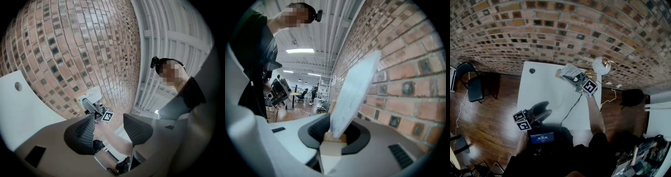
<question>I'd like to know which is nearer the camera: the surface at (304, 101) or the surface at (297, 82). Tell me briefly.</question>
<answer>The surface at (304, 101) sits closer.</answer>
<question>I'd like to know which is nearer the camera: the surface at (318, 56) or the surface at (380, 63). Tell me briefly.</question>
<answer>The surface at (380, 63) sits closer.</answer>
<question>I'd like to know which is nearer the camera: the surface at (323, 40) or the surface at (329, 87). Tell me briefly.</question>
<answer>The surface at (323, 40) sits closer.</answer>
